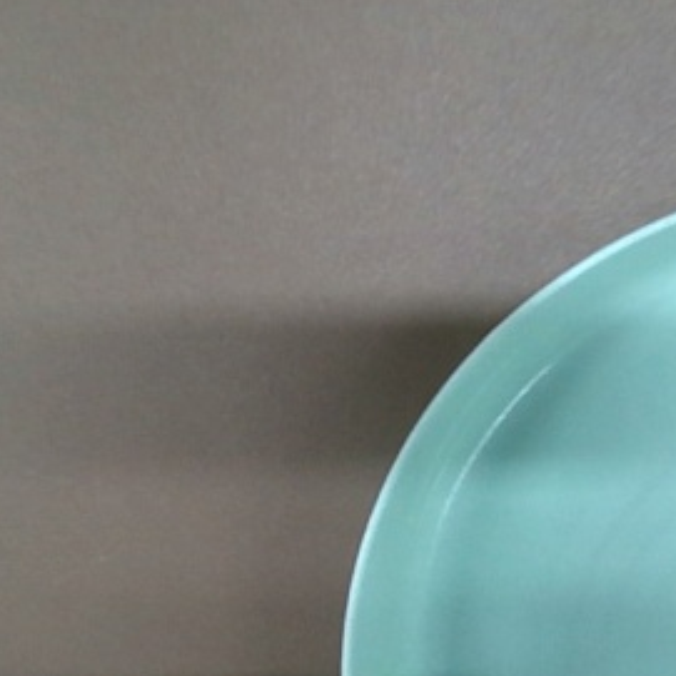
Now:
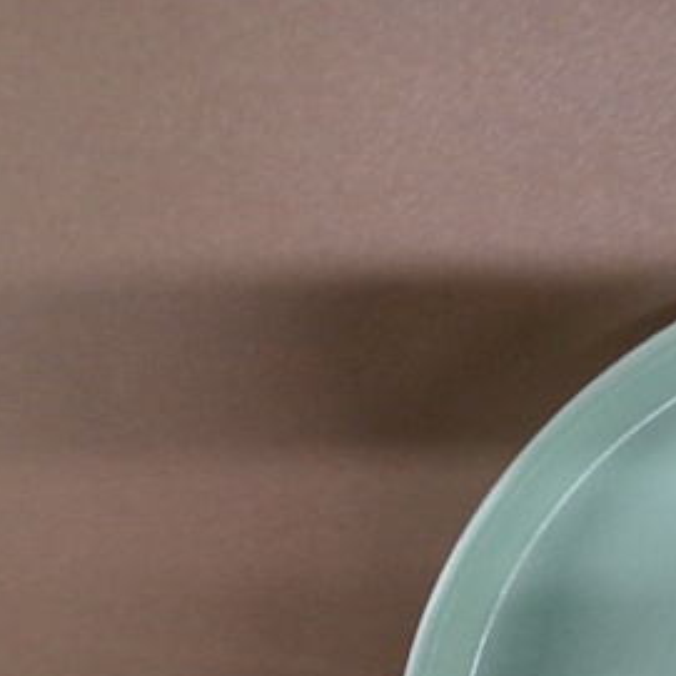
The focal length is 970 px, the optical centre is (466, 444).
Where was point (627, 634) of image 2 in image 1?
[580, 626]
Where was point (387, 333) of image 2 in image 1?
[379, 368]
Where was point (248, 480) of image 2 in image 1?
[261, 491]
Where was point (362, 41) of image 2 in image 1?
[360, 129]
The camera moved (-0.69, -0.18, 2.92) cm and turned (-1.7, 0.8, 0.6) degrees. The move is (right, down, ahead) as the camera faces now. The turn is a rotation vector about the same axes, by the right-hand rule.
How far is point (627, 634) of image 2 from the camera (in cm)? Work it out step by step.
In image 1: (580, 626)
Lens distortion: small
Without the rotation = (580, 626) rotated by (1.7, -0.8, -0.6) degrees = (567, 595)
Parallax in x = 567 - 627 = -60 px
Pixels from centre = 567 - 466 = 101 px
Depth = (focal length * move right - pixels from centre * move ahead) / parallax = (970 * (-0.69) - 101 * 2.92) / (-60) = (-669.3 - 294.92) / (-60) = -964.22 / (-60) = 16.1 cm
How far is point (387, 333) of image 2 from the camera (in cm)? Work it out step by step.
In image 1: (379, 368)
Lens distortion: small
Without the rotation = (379, 368) rotated by (1.7, -0.8, -0.6) degrees = (364, 340)
Parallax in x = 364 - 387 = -23 px
Pixels from centre = 364 - 466 = -102 px
Depth = (focal length * move right - pixels from centre * move ahead) / parallax = (970 * (-0.69) - (-102) * 2.92) / (-23) = (-669.3 - (-297.84)) / (-23) = -371.46 / (-23) = 16.2 cm
